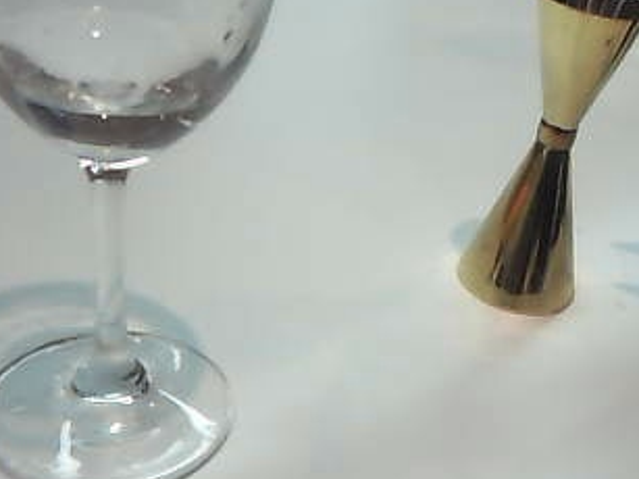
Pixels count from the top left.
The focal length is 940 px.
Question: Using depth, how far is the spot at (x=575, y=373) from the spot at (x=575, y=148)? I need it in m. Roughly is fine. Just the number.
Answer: 0.20

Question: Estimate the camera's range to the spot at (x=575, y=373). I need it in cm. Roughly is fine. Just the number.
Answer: 35

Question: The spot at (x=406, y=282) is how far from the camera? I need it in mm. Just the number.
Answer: 387

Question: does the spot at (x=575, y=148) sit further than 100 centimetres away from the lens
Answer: no

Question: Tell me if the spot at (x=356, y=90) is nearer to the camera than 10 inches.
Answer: no

